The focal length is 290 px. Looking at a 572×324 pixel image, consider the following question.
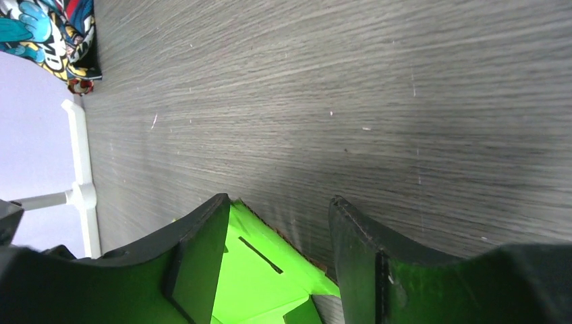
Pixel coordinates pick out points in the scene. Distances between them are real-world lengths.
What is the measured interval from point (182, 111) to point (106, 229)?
0.41m

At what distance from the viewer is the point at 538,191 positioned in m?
0.10

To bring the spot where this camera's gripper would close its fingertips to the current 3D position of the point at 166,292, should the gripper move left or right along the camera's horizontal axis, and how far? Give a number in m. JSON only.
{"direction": "left", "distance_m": 0.026}

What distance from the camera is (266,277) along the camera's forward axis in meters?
0.20

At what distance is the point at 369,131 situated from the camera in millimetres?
137

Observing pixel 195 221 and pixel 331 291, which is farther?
pixel 331 291

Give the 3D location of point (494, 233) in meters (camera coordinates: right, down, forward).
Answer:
(0.078, 0.025, 0.106)

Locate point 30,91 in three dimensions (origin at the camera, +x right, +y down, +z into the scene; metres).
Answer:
(-0.539, -0.159, 0.616)

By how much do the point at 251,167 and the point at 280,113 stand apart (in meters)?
0.05

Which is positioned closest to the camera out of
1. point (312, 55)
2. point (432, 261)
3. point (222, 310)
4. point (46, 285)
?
point (46, 285)

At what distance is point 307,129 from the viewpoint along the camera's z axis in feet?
0.54

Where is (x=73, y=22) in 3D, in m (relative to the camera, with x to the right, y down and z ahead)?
(-0.319, -0.218, 0.440)

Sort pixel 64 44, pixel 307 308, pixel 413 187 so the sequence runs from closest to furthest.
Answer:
pixel 413 187 → pixel 307 308 → pixel 64 44

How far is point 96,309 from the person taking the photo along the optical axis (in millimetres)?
50

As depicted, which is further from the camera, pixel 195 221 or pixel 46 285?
pixel 195 221

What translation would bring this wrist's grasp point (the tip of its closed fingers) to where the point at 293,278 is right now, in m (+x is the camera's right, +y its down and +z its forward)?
(0.010, 0.053, 0.034)

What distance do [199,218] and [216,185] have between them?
0.14 m

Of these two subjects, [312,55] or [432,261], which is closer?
[432,261]

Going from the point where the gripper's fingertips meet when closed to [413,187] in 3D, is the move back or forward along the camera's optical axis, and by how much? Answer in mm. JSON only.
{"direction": "back", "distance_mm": 24}

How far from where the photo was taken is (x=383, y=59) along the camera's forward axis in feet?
0.42

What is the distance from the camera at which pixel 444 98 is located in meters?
0.11

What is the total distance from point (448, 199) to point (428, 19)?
0.07 metres

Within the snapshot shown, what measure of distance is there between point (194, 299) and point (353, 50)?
0.12 meters

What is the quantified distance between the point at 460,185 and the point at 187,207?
0.794ft

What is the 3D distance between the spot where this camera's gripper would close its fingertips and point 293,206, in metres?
0.03

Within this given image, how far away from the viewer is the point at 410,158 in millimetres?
125

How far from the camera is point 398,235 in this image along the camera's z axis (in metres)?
0.09
